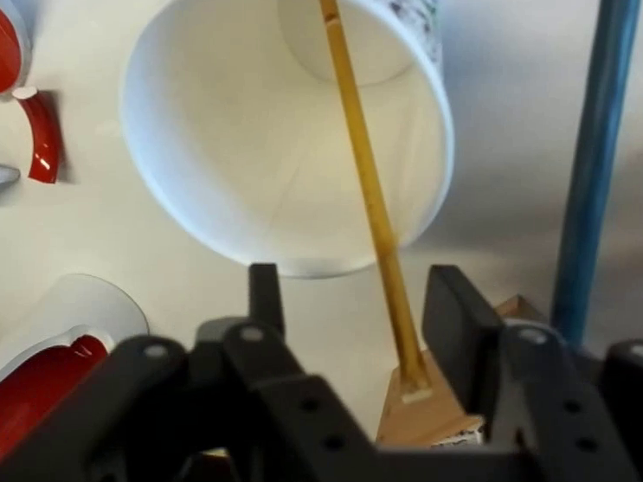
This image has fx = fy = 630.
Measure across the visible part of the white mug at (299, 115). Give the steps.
True size ≈ 8.6 cm
Opposite edges: (141, 174), (441, 64)
Apparent size = √((441 - 141)² + (174 - 64)²) = 320 px
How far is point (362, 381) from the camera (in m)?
0.38
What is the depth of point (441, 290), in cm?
15.3
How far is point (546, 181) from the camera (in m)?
0.27
